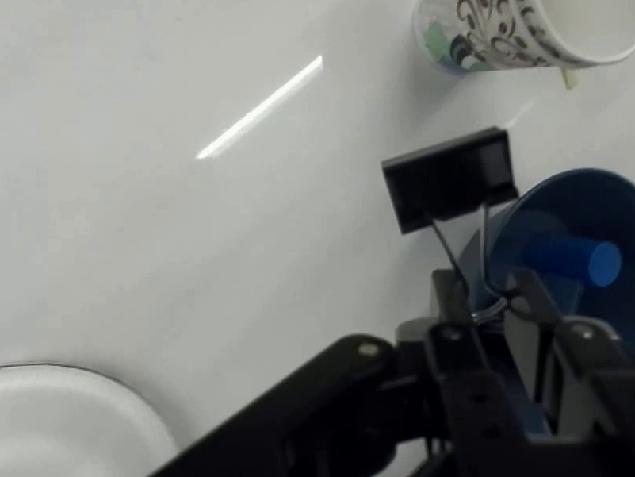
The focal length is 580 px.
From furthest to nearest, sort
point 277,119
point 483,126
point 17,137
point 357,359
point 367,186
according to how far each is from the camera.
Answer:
point 483,126 > point 367,186 > point 277,119 > point 17,137 > point 357,359

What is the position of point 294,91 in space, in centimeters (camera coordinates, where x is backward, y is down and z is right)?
(-34.4, -8.6, -1.3)

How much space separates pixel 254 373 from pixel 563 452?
0.925ft

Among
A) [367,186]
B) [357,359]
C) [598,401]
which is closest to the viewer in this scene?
[598,401]

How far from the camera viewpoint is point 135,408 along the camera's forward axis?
323 millimetres

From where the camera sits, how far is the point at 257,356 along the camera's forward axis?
35.6 centimetres

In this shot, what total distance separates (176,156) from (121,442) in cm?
15.1

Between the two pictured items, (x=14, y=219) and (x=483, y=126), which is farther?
(x=483, y=126)

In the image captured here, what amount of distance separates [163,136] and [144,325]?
0.103m

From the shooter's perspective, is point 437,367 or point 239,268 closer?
point 437,367

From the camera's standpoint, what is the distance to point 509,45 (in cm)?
28.5

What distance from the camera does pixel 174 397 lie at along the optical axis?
342mm

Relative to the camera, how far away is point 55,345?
31.7 centimetres

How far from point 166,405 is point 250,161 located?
0.478 ft

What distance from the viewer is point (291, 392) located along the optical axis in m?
0.107

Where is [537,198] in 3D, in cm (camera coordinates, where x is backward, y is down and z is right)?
(-38.3, -2.7, 15.0)

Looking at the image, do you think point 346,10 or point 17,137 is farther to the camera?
point 346,10

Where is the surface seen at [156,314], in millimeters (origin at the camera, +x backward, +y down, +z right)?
(-333, 42, -87)

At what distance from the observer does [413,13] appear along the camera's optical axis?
365 millimetres

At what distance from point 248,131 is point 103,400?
0.163m

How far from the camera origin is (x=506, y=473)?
76 millimetres

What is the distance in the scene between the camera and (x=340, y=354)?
119mm

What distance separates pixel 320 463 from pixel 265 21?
0.932 ft
